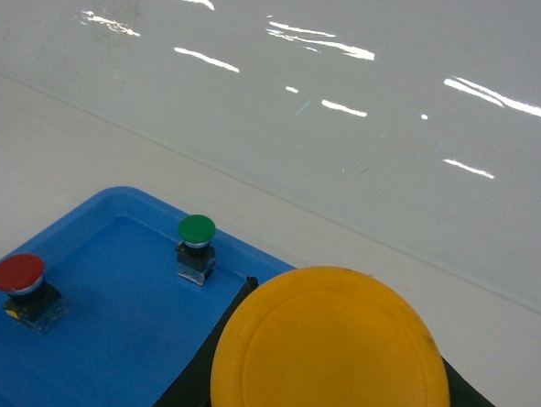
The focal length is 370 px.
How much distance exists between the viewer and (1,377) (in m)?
0.31

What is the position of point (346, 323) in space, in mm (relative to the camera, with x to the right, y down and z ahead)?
(13, 21, 64)

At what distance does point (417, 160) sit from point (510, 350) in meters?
0.26

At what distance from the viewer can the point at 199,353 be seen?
71 mm

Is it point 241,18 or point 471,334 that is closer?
point 471,334

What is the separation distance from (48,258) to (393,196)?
43.8 cm

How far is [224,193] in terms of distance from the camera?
54.8cm

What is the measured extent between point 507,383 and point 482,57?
37.4 cm

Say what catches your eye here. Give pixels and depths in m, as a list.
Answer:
- yellow button [330,351]: 0.062 m

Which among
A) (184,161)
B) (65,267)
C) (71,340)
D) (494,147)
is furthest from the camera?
(184,161)

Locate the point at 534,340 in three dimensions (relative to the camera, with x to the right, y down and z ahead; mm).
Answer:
(320, 167, 440)

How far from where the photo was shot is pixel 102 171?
1.770 feet

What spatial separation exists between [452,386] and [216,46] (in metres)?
0.57

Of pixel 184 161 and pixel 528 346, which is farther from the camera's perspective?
pixel 184 161

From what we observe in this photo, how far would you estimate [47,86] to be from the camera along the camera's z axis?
68.7cm

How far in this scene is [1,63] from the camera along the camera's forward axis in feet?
2.34

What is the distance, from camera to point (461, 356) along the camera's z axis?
409 mm

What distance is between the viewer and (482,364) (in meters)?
0.41
